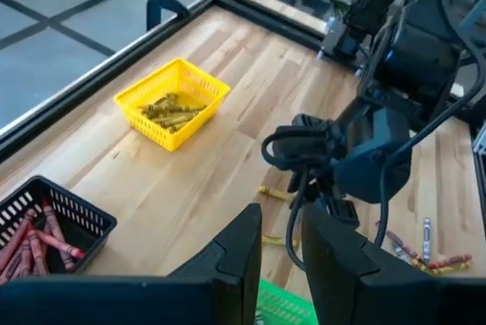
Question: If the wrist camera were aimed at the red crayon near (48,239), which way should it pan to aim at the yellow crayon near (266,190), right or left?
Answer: right

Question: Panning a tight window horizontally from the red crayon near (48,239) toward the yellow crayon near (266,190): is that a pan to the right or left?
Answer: right

